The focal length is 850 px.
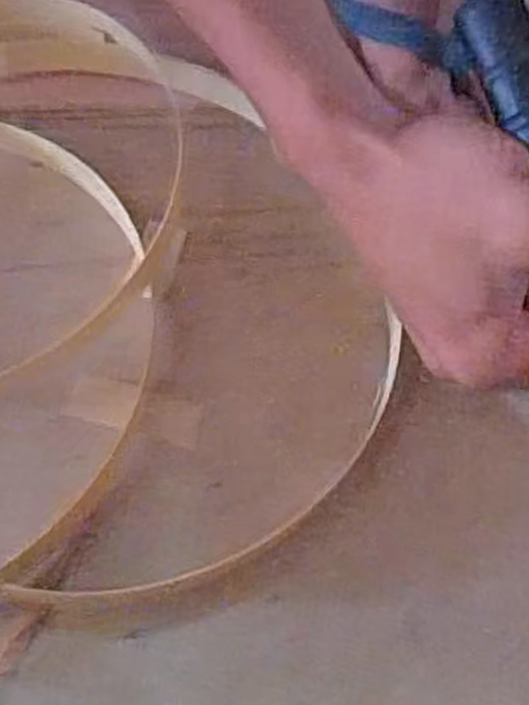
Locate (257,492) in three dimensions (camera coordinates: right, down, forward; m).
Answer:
(-0.004, 0.057, 0.357)

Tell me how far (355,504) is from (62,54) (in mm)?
268

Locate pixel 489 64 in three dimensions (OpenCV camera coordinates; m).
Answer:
(0.074, -0.096, 0.281)

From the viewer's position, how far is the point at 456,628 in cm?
33.9

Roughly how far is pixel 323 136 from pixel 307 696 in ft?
0.653

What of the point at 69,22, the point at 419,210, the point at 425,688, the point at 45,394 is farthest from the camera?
the point at 69,22

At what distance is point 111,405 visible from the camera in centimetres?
36.7

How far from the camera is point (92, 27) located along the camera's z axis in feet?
1.391

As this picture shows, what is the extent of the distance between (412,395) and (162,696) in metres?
0.155

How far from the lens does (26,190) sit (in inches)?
16.68

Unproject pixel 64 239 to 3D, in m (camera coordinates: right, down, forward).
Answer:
(-0.099, -0.056, 0.413)

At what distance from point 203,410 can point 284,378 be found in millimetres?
41

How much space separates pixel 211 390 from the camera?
0.378 meters

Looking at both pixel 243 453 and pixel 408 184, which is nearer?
pixel 408 184

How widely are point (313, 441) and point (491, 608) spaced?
3.66 inches

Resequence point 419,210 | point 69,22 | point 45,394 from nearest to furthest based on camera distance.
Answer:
point 419,210 → point 45,394 → point 69,22

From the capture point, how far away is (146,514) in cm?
34.9

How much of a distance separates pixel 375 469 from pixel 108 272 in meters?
0.156

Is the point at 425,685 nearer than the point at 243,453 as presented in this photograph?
Yes

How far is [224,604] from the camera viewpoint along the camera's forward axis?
332mm

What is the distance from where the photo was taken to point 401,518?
1.161 feet

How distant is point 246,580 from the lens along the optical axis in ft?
1.105
